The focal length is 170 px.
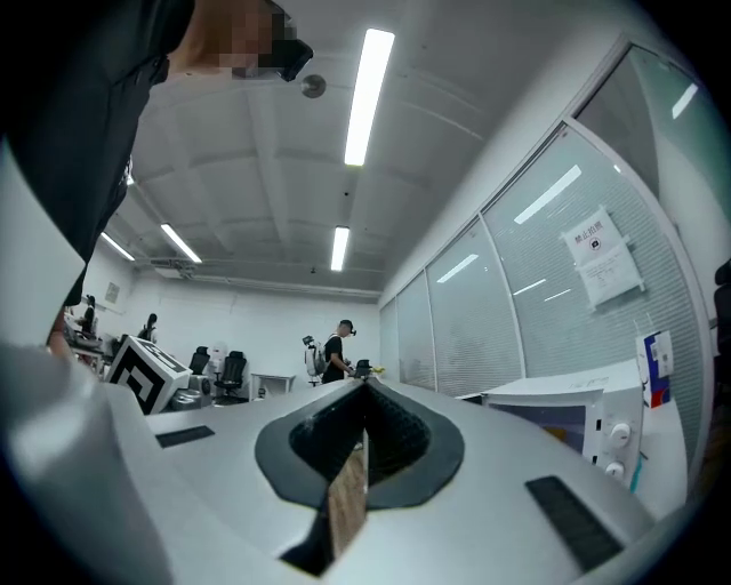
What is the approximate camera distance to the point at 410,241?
2797 mm

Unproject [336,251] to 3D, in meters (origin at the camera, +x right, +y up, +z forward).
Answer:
(-0.492, 0.673, 2.709)

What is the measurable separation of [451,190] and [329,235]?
98.20 inches

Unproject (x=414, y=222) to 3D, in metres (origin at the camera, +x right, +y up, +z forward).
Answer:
(0.783, 1.197, 2.715)

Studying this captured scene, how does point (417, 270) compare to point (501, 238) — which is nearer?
point (501, 238)

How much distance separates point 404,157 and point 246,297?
4.207m

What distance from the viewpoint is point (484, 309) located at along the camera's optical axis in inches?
50.37

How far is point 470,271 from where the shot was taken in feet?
4.878

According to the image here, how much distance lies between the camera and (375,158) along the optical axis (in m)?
1.987

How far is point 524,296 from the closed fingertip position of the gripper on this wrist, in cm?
135.9

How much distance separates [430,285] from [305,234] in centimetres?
272.4

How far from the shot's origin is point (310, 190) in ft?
8.190

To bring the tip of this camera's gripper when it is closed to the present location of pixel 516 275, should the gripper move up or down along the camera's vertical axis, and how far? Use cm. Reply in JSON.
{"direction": "up", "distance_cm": 18.1}

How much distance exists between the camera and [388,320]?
3.456m

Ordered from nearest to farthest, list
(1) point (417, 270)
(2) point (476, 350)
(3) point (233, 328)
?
(2) point (476, 350) < (1) point (417, 270) < (3) point (233, 328)

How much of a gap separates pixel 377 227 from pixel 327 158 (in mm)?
1531

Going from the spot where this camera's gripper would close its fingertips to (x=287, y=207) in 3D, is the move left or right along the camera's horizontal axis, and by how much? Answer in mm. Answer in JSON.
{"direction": "left", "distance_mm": 1429}

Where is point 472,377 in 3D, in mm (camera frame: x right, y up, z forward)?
(917, -730, 1289)

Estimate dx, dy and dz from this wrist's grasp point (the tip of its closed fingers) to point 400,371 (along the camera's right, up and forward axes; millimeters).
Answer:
(556, -1237, 2587)

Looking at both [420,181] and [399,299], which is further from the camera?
[399,299]

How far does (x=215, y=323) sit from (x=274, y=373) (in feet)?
5.964

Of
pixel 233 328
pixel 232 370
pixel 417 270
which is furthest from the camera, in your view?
pixel 233 328

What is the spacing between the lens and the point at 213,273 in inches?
140.93

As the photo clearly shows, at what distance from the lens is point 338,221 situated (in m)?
3.131

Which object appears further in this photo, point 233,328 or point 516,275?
point 233,328

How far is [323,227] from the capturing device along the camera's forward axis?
10.790 ft

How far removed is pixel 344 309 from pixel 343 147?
3181 millimetres
